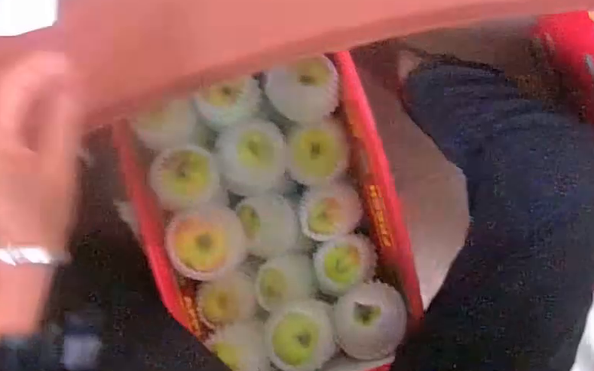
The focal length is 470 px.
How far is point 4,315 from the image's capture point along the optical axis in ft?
0.697

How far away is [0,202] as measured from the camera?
22.0cm

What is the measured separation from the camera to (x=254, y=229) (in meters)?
0.549

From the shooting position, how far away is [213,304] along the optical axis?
1.786 ft

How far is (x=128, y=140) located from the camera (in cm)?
49.9

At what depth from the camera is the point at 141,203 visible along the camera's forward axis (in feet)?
1.611
